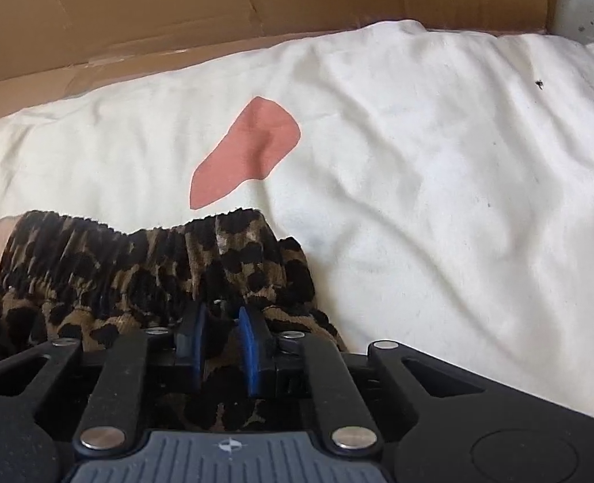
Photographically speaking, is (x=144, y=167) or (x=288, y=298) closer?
(x=288, y=298)

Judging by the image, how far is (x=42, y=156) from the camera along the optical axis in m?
0.284

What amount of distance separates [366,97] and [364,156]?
41 mm

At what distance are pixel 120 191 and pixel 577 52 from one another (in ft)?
0.996

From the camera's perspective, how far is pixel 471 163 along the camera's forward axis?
0.187 m

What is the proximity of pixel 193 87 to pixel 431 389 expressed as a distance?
0.851 ft

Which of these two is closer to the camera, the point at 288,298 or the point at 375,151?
the point at 288,298

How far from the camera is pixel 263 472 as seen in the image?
0.163 feet

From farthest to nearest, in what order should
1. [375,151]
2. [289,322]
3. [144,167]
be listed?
[144,167], [375,151], [289,322]

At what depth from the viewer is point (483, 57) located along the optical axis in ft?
0.683

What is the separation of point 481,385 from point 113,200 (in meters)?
0.226

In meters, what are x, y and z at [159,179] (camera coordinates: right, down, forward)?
(-0.080, -0.036, 0.241)

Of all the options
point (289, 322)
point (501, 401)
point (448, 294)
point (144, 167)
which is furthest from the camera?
point (144, 167)

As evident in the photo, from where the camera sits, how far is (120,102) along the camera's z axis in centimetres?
29.5

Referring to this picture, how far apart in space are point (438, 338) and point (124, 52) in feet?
1.255

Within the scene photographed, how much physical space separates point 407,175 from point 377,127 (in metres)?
0.035

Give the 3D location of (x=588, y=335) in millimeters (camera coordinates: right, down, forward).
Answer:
(118, 39, 140)

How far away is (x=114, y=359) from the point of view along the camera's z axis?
7.9 centimetres

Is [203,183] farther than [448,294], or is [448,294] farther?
[203,183]

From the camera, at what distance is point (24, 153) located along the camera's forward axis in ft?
0.958

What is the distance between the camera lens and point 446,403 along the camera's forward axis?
0.069 metres

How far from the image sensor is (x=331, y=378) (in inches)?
3.15

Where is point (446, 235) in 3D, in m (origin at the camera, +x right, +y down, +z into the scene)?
(0.065, -0.002, 0.179)
